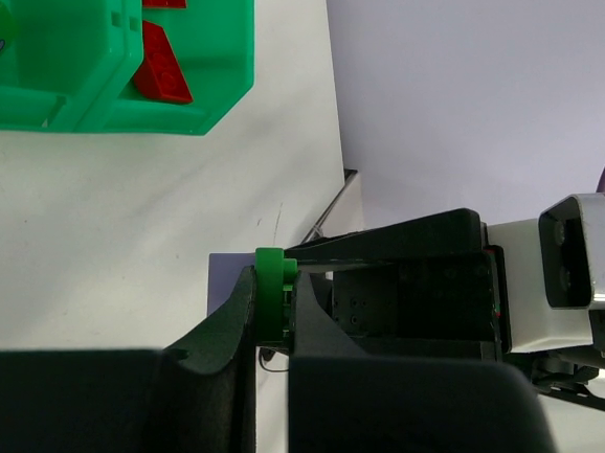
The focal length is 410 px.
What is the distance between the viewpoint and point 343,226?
0.735 meters

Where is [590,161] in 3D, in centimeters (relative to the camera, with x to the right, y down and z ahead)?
(41.1, -9.2, 58.4)

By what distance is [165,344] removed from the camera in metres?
0.374

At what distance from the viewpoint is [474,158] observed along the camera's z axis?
65.4 cm

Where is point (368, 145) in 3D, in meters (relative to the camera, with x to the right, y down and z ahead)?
(0.116, -0.141, 0.718)

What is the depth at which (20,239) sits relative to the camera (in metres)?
0.246

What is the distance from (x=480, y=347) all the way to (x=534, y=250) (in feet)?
0.157

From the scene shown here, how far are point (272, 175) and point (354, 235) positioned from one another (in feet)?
1.054

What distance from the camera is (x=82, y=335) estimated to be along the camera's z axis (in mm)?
293

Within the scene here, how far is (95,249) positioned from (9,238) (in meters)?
0.061

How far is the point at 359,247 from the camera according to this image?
0.632 ft

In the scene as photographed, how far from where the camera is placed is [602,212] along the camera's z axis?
140 mm

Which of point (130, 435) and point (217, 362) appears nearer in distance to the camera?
point (130, 435)

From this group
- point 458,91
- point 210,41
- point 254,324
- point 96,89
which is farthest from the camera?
point 458,91

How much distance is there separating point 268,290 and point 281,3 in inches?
17.40

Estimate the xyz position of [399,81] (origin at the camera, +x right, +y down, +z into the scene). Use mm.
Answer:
(149, -224, 630)

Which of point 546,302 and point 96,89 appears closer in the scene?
point 546,302

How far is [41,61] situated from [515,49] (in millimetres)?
555

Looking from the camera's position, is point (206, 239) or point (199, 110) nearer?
point (199, 110)

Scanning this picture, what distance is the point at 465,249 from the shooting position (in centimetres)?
17.4

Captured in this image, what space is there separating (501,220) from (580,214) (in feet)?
1.974

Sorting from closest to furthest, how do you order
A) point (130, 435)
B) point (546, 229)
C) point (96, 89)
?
point (130, 435)
point (546, 229)
point (96, 89)

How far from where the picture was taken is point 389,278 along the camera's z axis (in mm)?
208
